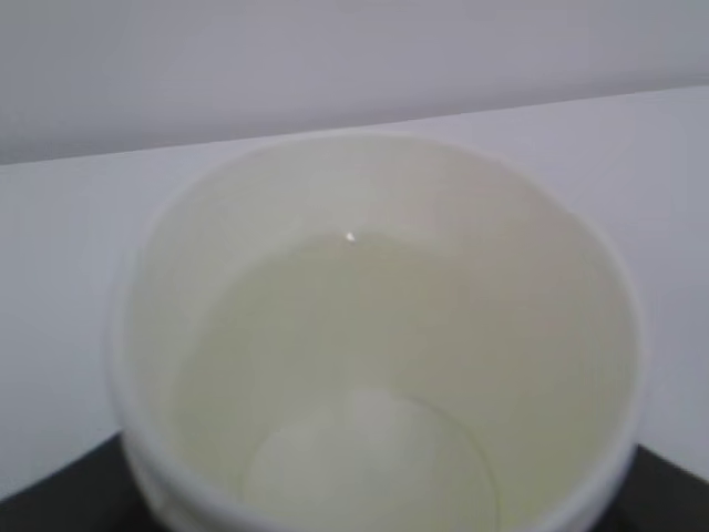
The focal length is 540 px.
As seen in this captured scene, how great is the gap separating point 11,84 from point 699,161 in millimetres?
373

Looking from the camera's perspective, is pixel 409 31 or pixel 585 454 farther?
pixel 409 31

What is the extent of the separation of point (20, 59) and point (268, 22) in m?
0.128

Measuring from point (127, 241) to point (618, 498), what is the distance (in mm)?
211

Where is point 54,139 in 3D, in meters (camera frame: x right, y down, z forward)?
(-0.169, -0.061, 0.309)

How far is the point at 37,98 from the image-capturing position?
29.4 centimetres

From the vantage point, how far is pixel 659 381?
17.5cm

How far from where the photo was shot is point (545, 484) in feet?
0.265

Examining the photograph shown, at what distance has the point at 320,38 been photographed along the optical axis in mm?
318

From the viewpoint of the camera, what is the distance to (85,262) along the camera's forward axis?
218mm

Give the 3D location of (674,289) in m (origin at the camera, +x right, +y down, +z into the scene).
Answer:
(0.123, 0.016, 0.212)

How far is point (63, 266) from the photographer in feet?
0.708

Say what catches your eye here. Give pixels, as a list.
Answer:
- cup (376, 222)

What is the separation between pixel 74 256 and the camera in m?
0.221

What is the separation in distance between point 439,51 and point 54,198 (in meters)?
0.235

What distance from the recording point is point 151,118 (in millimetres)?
317

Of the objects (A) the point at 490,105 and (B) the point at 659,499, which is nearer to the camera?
(B) the point at 659,499

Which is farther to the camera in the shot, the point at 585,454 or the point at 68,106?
the point at 68,106
